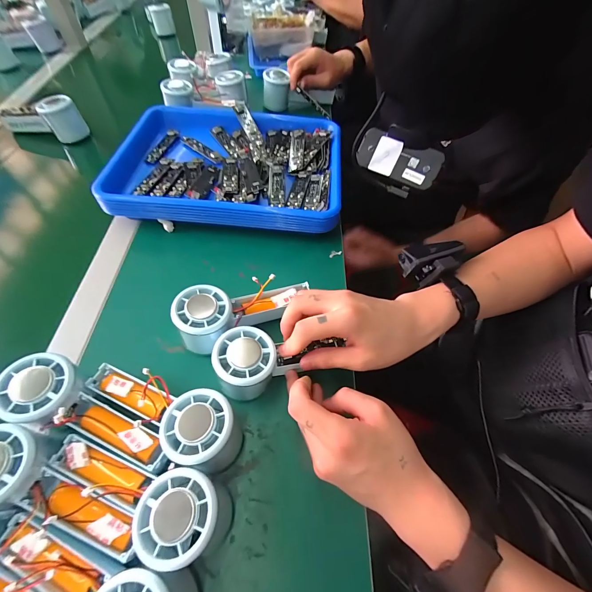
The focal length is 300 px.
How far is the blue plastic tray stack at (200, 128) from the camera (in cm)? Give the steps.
Edge pixels: (93, 181), (341, 203)
Physical size ≈ 39.8 cm
Size in pixels = √((341 − 93)² + (203 − 181)²) = 249 px
Distance = focal length × physical size ÷ size in pixels = 300 × 39.8 ÷ 249 = 48.0 cm
